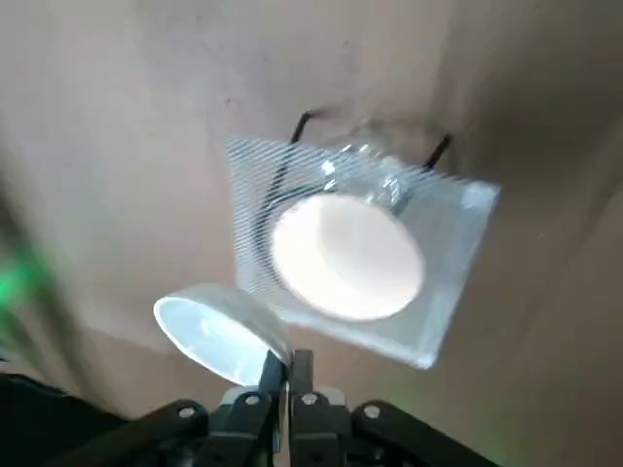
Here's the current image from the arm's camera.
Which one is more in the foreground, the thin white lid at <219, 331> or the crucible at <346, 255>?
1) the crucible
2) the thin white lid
2
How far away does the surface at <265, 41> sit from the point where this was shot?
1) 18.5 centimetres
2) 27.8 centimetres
2
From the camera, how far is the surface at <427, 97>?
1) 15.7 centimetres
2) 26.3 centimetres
2
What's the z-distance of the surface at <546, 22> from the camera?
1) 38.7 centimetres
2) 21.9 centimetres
2
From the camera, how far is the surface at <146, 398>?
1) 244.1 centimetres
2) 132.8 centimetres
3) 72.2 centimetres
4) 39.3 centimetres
3
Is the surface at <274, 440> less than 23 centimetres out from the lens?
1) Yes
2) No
1
